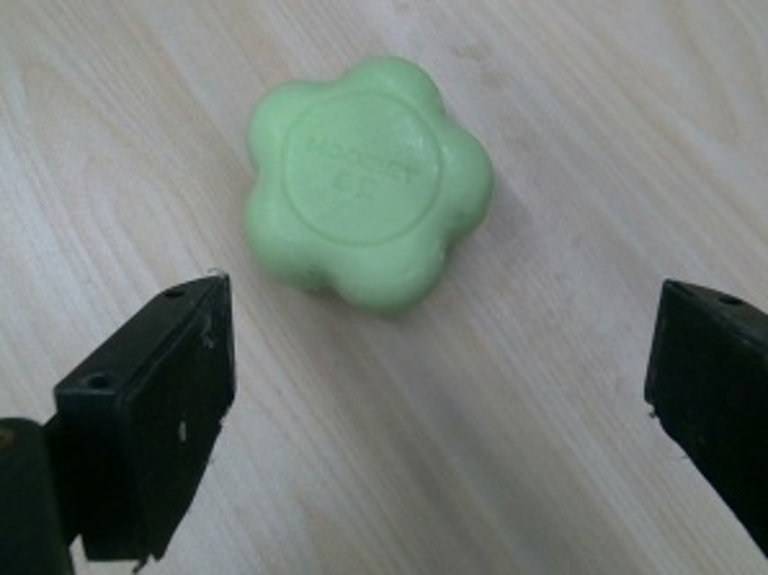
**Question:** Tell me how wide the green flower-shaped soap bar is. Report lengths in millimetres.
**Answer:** About 56 mm

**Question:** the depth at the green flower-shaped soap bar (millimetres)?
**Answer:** About 132 mm

